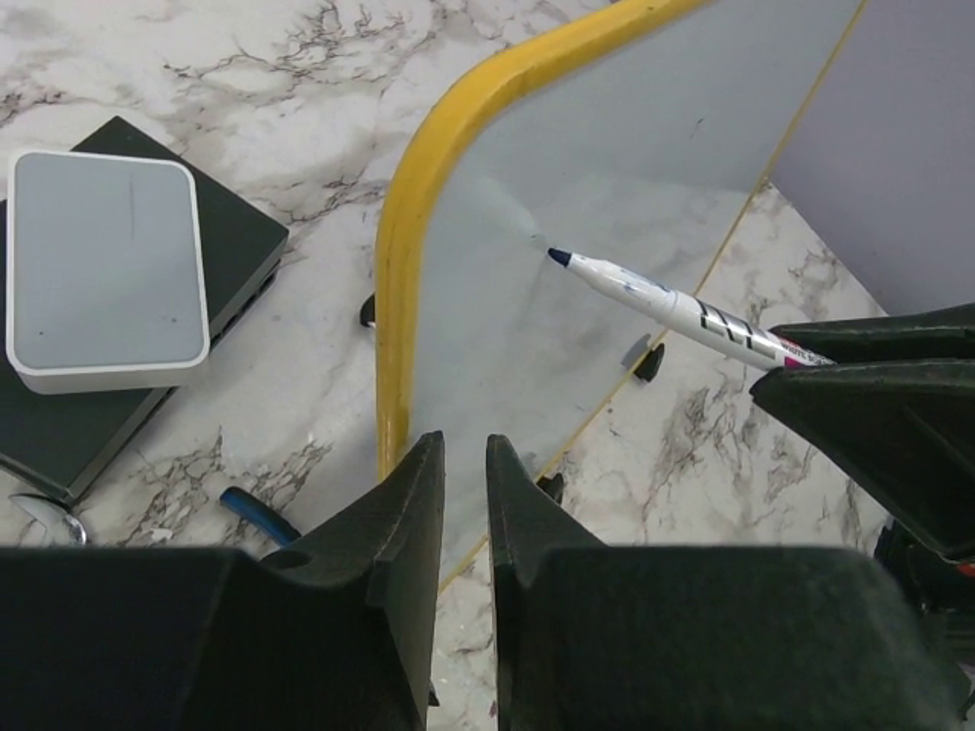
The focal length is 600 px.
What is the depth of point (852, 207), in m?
0.65
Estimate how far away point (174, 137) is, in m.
0.36
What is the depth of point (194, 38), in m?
0.39
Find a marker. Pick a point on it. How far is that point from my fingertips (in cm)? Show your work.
Where the fingertips would meet: pixel (465, 448), depth ≈ 14.9 cm
Marker: pixel (725, 334), depth ≈ 15.4 cm
Forward = object depth - fingertip depth = 15.4 - 14.9 = 0.5 cm
Right of the fingertips ≈ 6.7 cm
Down from the fingertips ≈ -2.9 cm
Straight-line distance = √(forward² + right² + down²) = √(0.5² + 6.7² + (-2.9)²) = 7.3 cm
